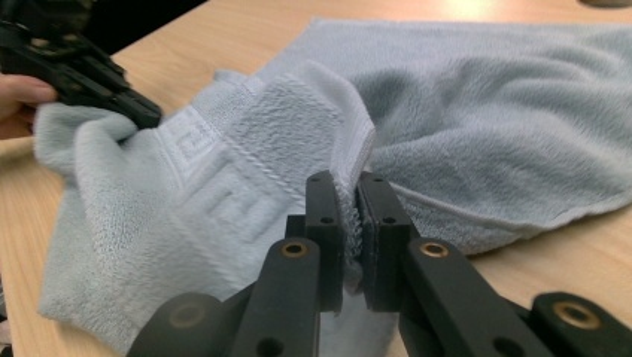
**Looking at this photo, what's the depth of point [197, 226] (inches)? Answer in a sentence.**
Along the camera's viewing axis, point [197, 226] is 7.0in out.

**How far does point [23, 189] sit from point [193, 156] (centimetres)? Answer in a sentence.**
From point [193, 156] to point [23, 189] it is 22.4cm.

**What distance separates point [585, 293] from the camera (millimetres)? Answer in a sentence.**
From the viewpoint of this photo, point [585, 293] is 148mm away.

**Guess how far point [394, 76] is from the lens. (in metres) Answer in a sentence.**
Point [394, 76] has a depth from the camera of 0.224m.

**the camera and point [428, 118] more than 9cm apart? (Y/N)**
Y

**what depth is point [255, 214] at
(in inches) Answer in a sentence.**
From where the picture was taken, point [255, 214] is about 6.8in away.

